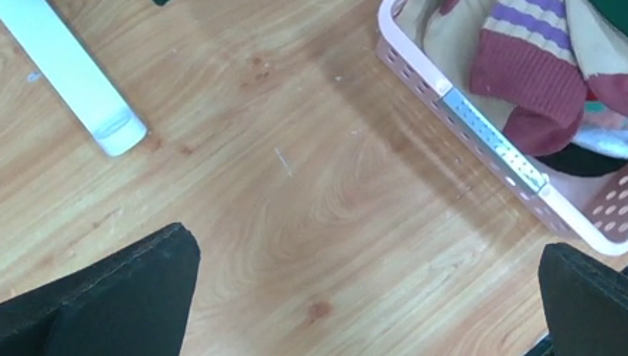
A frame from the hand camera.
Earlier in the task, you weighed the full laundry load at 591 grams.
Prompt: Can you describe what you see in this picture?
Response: A pale pink basket holding socks and other fabric items sits on a wood-grain surface, with a long pale blue-white object at the upper left and two dark gripper jaws at the bottom.

Prompt: Checking: how far is the spot at <267, 224> from my camera right now?
Response: approximately 16.6 inches

Prompt: I want to know how far the spot located at <44, 36> is from the camera.
Response: approximately 15.9 inches

Prompt: Now determine: the spot at <604, 299> or the wooden table located at <251, 178>, which is farther from the camera?
Response: the wooden table located at <251, 178>

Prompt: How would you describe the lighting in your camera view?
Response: Bright, with soft shadows

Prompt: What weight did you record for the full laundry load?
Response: The full laundry load weighed 591 grams.

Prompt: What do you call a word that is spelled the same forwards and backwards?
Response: A word that is spelled the same forwards and backwards is called a palindrome.

Prompt: Who is nearer to the camera, the spot at <139, 339> or the spot at <418, 166>?
Response: the spot at <139, 339>

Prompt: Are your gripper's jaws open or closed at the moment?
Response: Open, with a wide gap

